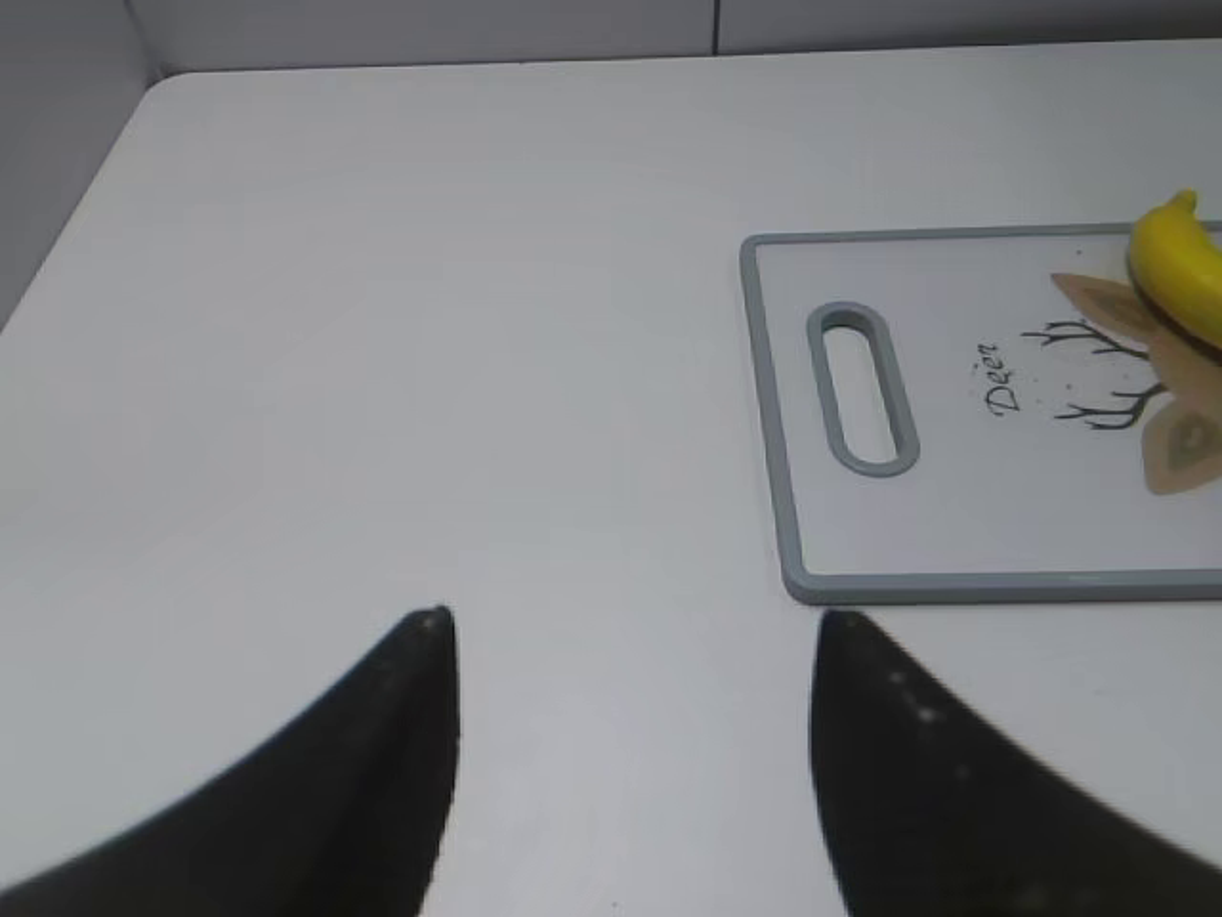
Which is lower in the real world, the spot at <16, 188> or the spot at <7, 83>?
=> the spot at <16, 188>
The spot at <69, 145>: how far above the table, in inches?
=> 1.0 inches
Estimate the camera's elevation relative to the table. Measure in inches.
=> 13.1 inches
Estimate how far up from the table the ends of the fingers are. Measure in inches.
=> 8.7 inches
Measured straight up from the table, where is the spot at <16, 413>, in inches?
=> 0.0 inches
